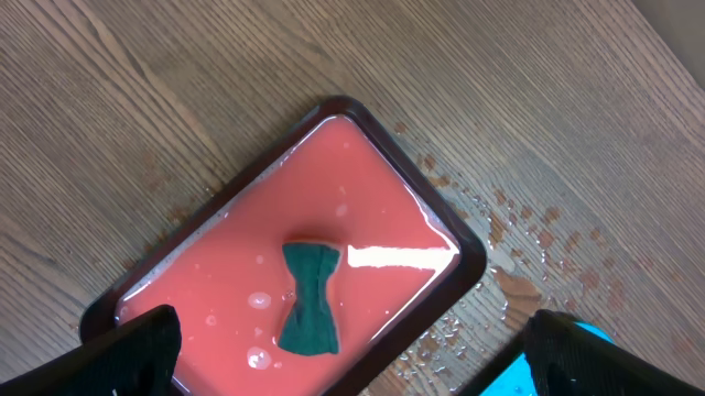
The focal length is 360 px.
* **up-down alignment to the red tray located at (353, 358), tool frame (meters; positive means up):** -0.187
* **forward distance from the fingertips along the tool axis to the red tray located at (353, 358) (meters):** 0.145
